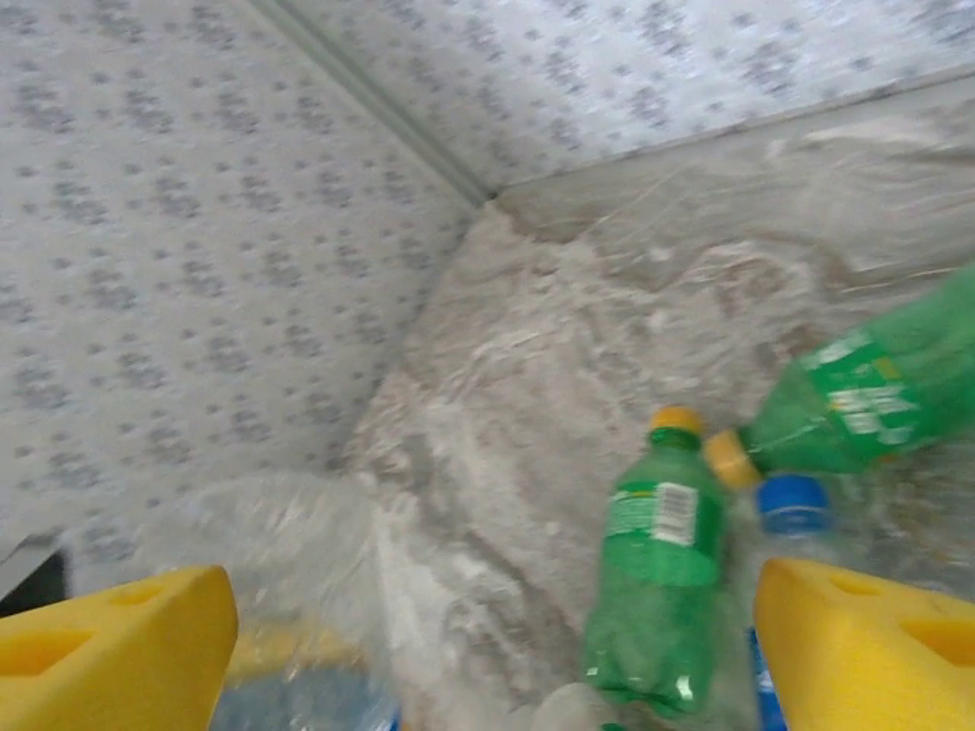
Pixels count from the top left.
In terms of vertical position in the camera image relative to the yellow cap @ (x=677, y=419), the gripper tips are further down.
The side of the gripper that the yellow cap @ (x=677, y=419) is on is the right.
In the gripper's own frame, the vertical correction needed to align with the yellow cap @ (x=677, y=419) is 10.3 cm down.
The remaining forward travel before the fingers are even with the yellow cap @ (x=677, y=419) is 22.9 cm.
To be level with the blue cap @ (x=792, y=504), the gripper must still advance 14.6 cm.
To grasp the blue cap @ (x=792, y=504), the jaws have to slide right.
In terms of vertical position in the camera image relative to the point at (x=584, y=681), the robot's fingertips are further up.
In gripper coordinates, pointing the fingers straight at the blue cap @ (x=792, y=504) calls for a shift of 13.7 cm right and 10.0 cm down.
